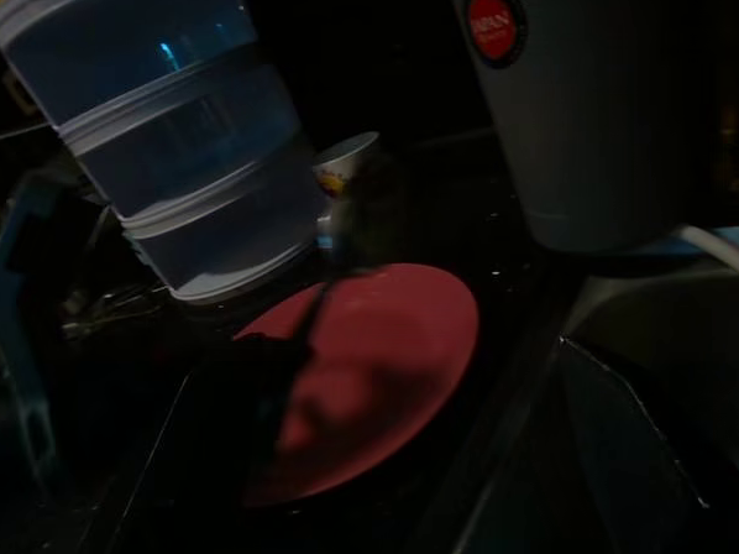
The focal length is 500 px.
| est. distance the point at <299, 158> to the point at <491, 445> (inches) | 15.4 |
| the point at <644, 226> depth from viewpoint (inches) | 12.9 |
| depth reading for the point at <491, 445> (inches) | 10.6 |
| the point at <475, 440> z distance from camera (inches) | 10.5 |
